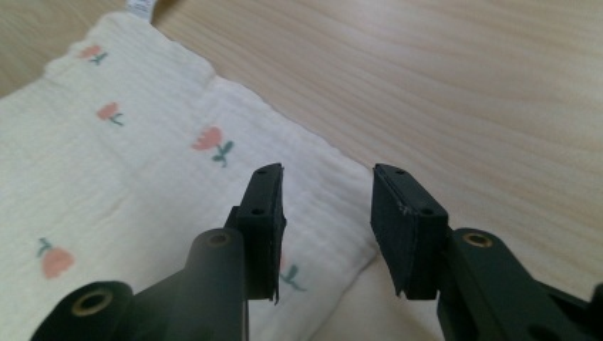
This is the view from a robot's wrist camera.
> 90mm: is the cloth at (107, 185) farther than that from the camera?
Yes
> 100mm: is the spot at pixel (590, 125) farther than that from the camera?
Yes
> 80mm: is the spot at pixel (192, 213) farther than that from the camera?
Yes
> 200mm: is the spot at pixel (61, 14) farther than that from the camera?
Yes
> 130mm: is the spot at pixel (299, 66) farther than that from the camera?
Yes
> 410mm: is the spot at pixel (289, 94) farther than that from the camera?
No
